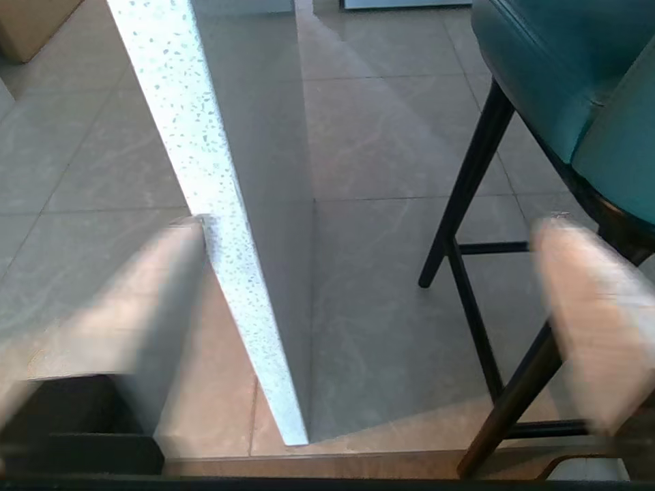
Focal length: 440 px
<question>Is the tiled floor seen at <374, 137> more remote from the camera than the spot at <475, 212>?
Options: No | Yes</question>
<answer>Yes</answer>
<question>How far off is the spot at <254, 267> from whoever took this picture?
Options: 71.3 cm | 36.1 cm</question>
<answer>36.1 cm</answer>
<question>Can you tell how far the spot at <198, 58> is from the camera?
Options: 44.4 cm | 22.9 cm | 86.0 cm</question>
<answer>22.9 cm</answer>
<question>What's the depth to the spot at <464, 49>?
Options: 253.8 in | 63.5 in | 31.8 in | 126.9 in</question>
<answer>63.5 in</answer>
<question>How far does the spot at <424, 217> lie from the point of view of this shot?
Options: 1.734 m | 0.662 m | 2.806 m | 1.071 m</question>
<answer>1.071 m</answer>
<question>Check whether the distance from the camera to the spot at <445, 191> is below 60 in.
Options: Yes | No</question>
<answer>Yes</answer>
